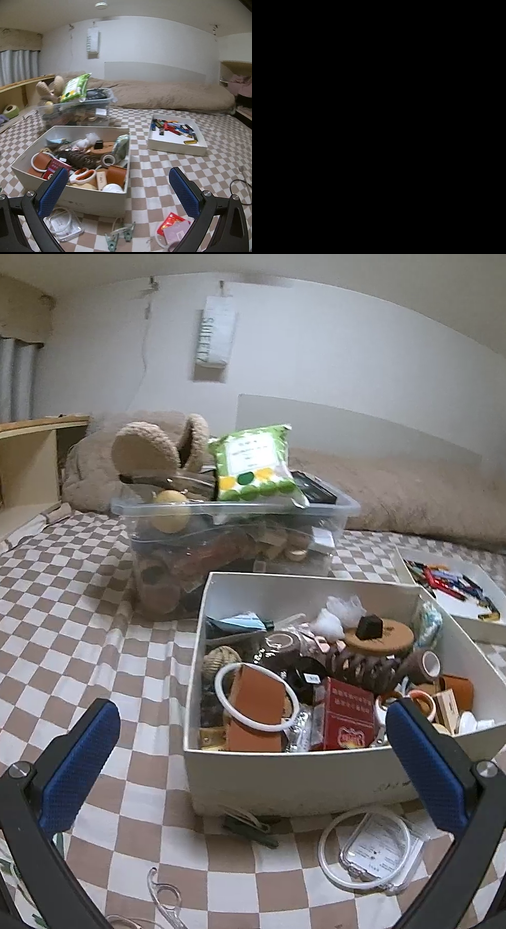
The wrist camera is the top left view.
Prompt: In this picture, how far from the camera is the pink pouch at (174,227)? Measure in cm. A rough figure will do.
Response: ~17cm

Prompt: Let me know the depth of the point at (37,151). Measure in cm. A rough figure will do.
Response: ~31cm

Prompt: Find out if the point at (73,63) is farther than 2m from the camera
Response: no

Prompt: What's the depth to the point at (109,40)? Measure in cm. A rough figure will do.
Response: ~101cm

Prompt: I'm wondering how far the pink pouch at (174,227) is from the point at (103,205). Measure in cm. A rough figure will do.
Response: ~17cm

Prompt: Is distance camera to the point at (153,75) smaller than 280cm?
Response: yes

